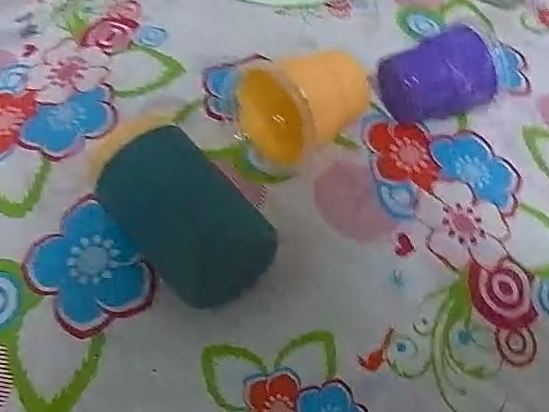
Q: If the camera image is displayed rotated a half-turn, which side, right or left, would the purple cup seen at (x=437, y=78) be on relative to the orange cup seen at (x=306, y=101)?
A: Left
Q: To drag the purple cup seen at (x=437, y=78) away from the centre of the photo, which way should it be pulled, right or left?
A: Right
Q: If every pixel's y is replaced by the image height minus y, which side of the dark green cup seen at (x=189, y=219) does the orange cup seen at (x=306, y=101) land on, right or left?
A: Right
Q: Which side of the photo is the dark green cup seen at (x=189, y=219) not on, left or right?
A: Right
